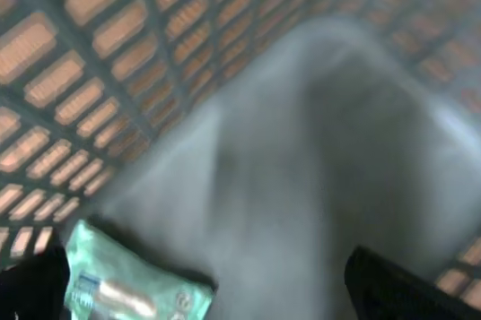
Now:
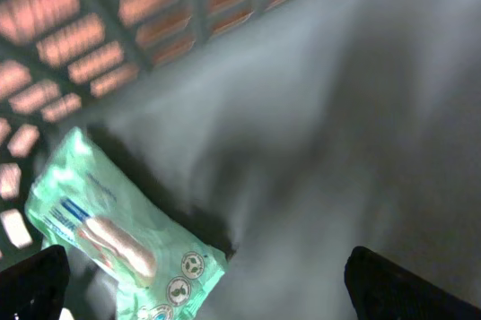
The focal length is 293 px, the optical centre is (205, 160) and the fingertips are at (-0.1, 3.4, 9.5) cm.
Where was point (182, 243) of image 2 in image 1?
[173, 286]
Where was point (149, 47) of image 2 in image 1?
[119, 153]
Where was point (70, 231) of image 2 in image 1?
[88, 296]
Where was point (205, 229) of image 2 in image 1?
[190, 272]
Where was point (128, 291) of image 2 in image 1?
out of view
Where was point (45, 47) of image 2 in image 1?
[54, 176]
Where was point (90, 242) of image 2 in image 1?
[104, 302]
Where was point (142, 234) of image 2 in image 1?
[142, 285]
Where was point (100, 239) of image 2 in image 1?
[111, 298]
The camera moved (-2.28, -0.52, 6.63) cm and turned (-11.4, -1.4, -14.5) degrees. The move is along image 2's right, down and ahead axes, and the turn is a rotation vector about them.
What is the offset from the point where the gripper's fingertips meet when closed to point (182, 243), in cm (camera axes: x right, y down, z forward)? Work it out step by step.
Same point in image 1: (173, 286)
Lens distortion: small
Corrected for the turn = (173, 286) rotated by (11.4, 1.4, 14.5) degrees = (160, 212)
Parallax in y = 212 - 243 = -31 px
Pixels from centre = 212 - 160 = 52 px
Depth = (focal length * move down - pixels from centre * move ahead) / parallax = (293 * (-0.52) - 52 * 6.63) / (-31) = (-152.36 - 344.76) / (-31) = -497.12 / (-31) = 16.0 cm
Right of the camera = (x - centre x) * depth / focal length = (182 - 205) * 16.0 / 293 = -1.3 cm
Down from the camera = (y - centre y) * depth / focal length = (243 - 160) * 16.0 / 293 = 4.5 cm
From the fingertips = (right, down, depth) - fingertips = (-1.3, 4.5, 16.0) - (-0.1, 3.4, 9.5) = (-1.2, 1.1, 6.5) cm
Between the fingers? no
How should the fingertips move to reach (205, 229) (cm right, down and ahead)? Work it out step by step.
Same point in image 1: (190, 272)
Lens distortion: small, but there's too little parallax to triangulate reliably
Depth by eye: about 18.5 cm
Right of the camera = (x - centre x) * depth / focal length = (205 - 205) * 18.5 / 293 = 0.0 cm
Down from the camera = (y - centre y) * depth / focal length = (229 - 160) * 18.5 / 293 = 4.4 cm
From the fingertips = (right, down, depth) - fingertips = (0.0, 4.4, 18.5) - (-0.1, 3.4, 9.5) = (0.1, 1.0, 9.0) cm
Between the fingers? no
